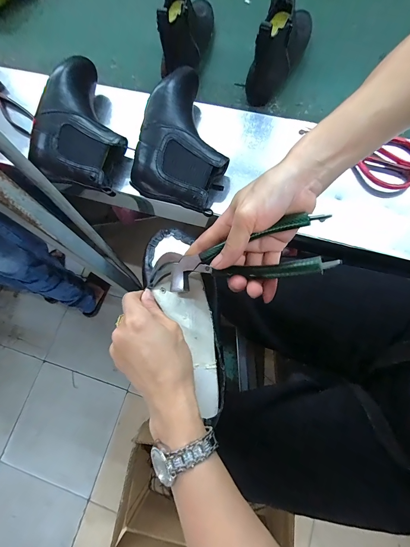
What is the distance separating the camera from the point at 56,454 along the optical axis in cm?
109.1

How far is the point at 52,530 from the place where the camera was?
1.02 meters

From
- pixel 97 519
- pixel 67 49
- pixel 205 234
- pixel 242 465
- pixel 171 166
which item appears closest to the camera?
pixel 205 234

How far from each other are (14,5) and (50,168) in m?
0.63

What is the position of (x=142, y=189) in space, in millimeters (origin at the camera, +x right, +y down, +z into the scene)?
(-107, -143, 462)

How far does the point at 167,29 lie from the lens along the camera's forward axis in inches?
18.90

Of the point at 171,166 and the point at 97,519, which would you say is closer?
the point at 171,166

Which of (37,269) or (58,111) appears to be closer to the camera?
(58,111)

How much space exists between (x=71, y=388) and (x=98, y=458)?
0.967 feet

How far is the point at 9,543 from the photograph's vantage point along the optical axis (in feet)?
3.37

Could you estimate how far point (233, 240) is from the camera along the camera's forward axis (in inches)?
9.94

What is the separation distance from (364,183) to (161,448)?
485 millimetres

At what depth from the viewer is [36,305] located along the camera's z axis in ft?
4.11

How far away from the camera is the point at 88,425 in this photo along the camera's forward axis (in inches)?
43.83

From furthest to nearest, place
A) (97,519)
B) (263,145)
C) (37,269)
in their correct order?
(97,519) > (37,269) > (263,145)

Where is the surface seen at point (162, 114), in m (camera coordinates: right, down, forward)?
(-0.070, -0.261, 0.443)

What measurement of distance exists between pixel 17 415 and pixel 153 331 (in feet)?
4.21

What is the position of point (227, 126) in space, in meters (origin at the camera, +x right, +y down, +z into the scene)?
(0.044, -0.285, 0.527)

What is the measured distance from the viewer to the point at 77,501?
1.04 m

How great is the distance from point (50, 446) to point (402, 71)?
4.804ft

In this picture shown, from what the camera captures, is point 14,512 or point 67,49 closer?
point 67,49

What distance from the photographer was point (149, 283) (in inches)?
12.44

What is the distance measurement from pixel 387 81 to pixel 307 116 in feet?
1.22
